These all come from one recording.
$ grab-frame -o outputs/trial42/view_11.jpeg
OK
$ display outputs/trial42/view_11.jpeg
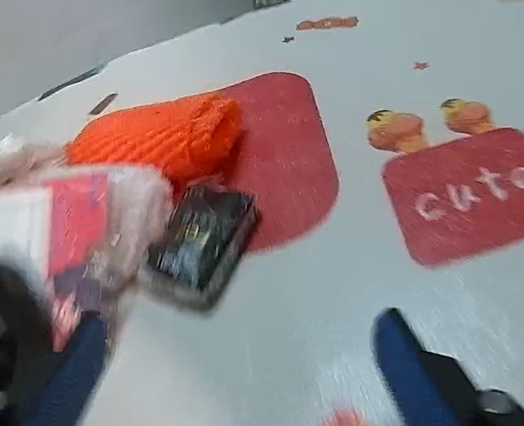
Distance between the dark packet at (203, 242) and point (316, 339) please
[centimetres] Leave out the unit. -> 7.6
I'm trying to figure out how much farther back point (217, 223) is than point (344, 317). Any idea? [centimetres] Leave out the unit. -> 3.7
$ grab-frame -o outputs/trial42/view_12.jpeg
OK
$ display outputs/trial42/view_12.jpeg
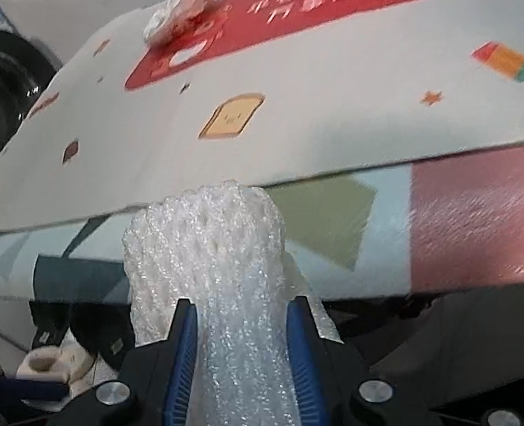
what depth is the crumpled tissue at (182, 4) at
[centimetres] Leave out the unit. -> 43.7
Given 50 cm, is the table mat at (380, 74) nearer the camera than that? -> Yes.
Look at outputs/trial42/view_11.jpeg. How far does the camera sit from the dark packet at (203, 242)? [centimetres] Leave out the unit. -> 21.7
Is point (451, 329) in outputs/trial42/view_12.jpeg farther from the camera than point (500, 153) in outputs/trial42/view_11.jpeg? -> Yes.
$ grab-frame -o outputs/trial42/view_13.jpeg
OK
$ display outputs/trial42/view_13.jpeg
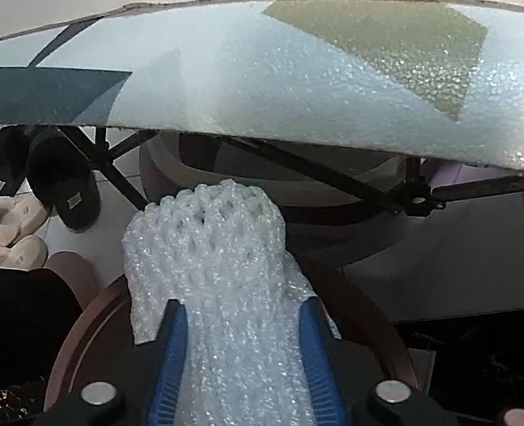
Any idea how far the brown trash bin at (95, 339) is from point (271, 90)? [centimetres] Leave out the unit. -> 24.2
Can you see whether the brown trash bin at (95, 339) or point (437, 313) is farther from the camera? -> point (437, 313)
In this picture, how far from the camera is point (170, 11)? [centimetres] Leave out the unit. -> 18.0
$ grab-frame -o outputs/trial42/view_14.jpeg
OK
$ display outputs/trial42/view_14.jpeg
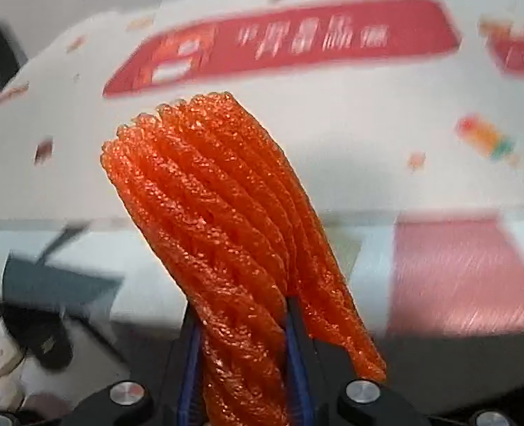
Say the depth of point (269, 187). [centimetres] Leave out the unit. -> 11.7
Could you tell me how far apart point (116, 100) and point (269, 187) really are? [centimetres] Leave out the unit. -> 35.8
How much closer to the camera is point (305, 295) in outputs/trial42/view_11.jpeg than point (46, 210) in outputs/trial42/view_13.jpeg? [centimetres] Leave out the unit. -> 64.5
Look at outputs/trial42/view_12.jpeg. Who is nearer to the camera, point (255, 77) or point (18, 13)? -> point (255, 77)
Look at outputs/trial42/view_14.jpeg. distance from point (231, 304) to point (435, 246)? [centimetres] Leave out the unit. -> 14.9
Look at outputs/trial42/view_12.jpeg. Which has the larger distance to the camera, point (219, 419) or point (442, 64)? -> point (442, 64)
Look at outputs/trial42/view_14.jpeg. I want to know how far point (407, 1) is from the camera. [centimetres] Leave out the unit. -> 43.8
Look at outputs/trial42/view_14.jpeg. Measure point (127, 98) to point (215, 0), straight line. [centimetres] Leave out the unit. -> 28.8
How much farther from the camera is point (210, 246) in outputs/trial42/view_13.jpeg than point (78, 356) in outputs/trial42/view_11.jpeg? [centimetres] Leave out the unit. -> 3.7
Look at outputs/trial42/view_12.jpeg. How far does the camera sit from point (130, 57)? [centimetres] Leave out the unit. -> 52.7
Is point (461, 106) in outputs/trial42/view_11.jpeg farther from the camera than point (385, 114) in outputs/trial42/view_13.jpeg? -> Yes.
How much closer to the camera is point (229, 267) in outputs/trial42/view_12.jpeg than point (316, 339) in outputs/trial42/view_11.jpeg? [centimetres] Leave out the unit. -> 5.6
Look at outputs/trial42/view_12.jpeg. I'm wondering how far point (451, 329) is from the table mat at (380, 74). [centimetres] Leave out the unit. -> 51.5
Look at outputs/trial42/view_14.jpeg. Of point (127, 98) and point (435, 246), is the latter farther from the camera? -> No.
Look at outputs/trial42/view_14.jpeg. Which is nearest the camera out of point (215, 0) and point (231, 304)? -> point (231, 304)
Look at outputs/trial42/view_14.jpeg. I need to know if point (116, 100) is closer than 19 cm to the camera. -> No.
